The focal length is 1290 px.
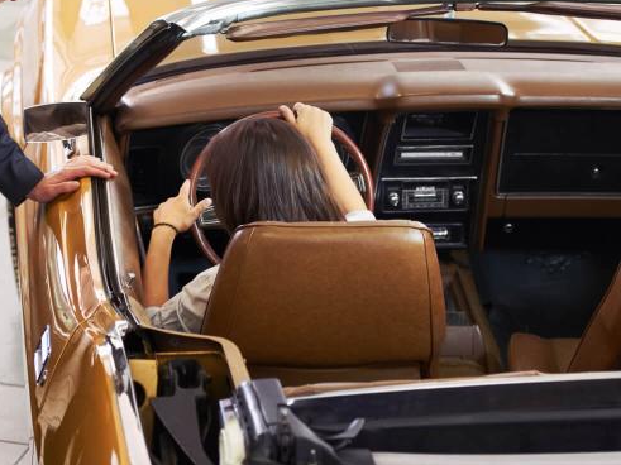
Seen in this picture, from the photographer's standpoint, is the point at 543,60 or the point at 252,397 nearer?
the point at 252,397

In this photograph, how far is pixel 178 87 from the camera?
3.14 meters

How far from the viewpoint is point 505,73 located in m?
3.33

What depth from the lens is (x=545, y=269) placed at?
3.67 m

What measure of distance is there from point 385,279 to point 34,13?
192 centimetres

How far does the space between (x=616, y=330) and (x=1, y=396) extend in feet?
6.43

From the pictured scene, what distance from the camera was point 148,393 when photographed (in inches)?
78.7

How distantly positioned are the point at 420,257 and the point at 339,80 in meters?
1.11

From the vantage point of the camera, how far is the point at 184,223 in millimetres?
2876

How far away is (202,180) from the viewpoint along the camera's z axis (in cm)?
325

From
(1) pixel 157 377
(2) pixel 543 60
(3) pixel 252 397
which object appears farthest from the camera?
(2) pixel 543 60

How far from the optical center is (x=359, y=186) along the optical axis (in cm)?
332

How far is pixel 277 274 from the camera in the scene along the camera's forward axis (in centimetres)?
218

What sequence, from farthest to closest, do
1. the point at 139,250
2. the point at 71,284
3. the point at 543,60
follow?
the point at 543,60
the point at 139,250
the point at 71,284

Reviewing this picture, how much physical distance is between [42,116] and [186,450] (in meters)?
1.17

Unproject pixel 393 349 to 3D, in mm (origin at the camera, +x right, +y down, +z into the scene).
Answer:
(146, 206, 2296)

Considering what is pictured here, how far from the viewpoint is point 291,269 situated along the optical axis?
2.18 m

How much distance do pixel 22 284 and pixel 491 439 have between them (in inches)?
56.8

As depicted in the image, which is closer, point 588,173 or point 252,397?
point 252,397

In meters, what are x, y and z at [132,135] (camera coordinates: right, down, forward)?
(-0.44, -0.24, 3.15)

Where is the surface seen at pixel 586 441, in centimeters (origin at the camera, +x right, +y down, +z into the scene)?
(38, 29, 185)

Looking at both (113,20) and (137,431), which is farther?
(113,20)

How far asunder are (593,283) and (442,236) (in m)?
0.43
